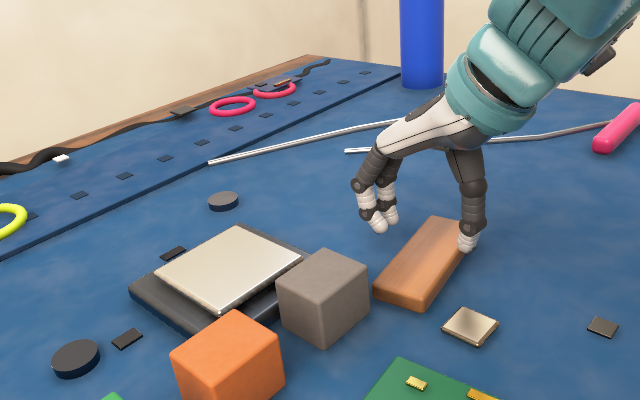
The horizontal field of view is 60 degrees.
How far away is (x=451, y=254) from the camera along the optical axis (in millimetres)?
502

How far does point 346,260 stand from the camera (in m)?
0.454

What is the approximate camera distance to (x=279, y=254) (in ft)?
1.666

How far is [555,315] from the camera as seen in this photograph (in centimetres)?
44.6

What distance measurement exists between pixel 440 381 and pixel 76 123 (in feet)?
4.740

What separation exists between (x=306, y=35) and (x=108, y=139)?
4.476 feet

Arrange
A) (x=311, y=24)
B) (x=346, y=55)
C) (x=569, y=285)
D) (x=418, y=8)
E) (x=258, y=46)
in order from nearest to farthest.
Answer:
(x=569, y=285) < (x=418, y=8) < (x=258, y=46) < (x=311, y=24) < (x=346, y=55)

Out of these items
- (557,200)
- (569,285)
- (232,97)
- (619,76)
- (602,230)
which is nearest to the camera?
(569,285)

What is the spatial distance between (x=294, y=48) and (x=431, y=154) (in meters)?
1.477

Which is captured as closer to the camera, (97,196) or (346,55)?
(97,196)

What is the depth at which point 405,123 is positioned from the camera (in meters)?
0.430

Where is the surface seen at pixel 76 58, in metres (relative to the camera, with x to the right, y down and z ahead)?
(-0.666, -0.387, 1.516)

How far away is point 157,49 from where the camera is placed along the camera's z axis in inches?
66.37

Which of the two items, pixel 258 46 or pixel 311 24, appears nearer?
pixel 258 46

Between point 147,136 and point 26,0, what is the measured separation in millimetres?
776

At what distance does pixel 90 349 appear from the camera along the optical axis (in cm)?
45.1

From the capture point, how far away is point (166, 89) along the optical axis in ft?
5.724

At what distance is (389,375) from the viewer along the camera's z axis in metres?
0.401

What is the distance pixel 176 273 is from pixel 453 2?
1.829 metres

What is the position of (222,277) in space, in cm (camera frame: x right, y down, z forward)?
(-8.5, 6.8, 48.5)

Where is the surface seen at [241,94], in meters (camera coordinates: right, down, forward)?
(-0.148, -0.198, 1.041)

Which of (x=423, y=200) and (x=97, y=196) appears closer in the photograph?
(x=423, y=200)

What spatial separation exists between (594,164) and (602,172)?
0.022 m
